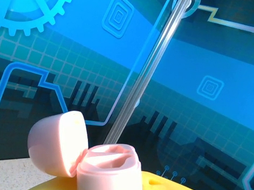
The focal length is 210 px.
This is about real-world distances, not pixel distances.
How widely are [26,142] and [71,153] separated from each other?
638 millimetres

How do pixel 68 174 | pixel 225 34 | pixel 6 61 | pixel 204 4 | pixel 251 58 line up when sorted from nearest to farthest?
pixel 68 174, pixel 6 61, pixel 251 58, pixel 225 34, pixel 204 4

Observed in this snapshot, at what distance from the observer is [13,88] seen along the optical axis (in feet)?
1.71

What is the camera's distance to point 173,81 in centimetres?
86.5

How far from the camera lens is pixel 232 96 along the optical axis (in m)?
0.75

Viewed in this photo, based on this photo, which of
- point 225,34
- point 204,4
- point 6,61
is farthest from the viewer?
point 204,4

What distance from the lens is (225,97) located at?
2.485ft

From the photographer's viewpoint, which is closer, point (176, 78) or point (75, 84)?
point (75, 84)

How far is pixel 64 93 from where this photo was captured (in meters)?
0.66

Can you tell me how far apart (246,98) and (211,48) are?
0.718 feet

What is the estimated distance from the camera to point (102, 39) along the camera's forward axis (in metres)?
0.68

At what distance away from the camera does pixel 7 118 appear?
0.54 m

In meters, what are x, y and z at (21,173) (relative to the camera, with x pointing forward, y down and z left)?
(0.566, 0.226, 0.303)

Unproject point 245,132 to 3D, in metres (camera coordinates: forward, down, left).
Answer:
(0.708, 0.124, -0.384)

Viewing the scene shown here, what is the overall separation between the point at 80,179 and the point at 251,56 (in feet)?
2.68

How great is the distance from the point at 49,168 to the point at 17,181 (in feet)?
1.88

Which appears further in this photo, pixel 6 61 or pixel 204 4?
pixel 204 4

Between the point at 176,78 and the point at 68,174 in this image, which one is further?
the point at 176,78

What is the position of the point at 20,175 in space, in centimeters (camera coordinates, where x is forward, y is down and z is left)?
(55.7, 22.7, 30.2)

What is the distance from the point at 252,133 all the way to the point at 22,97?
28.01 inches

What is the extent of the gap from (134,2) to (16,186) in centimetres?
65.8

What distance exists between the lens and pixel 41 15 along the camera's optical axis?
50.2 centimetres

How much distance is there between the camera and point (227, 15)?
80.1 cm
